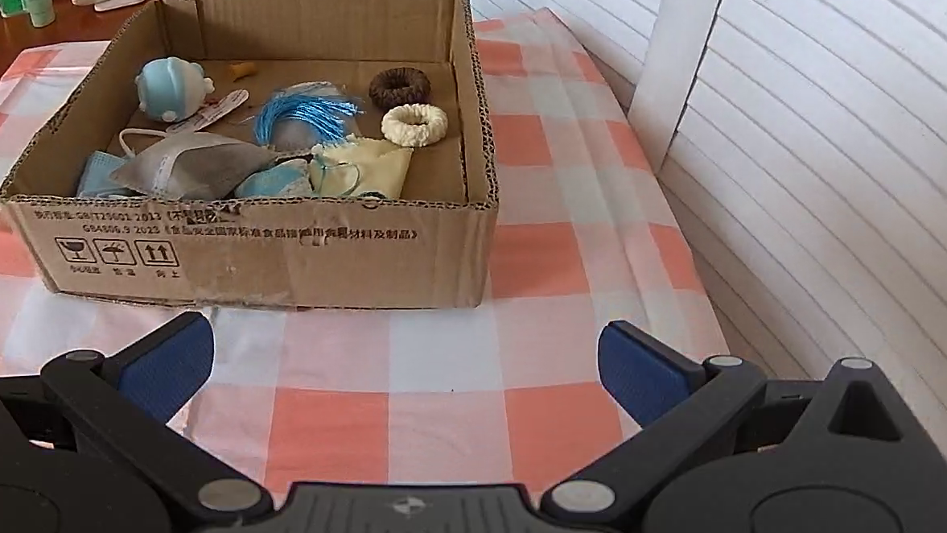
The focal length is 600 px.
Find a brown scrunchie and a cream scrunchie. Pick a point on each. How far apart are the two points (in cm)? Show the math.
Brown scrunchie: at (398, 86), depth ~ 44.4 cm
Cream scrunchie: at (417, 122), depth ~ 40.7 cm
Gap across the image ~ 3.4 cm
Depth gap = 44.4 - 40.7 = 3.7 cm
Total distance = sqrt(gap across the image**2 + depth gap**2) = sqrt(3.4**2 + 3.7**2) = 5.0 cm
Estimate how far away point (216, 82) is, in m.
0.46
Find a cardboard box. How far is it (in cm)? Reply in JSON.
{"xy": [421, 249], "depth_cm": 27.9}
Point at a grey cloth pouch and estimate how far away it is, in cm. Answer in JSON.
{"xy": [188, 166], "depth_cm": 31.7}
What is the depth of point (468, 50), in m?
0.39
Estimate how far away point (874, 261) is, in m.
0.29
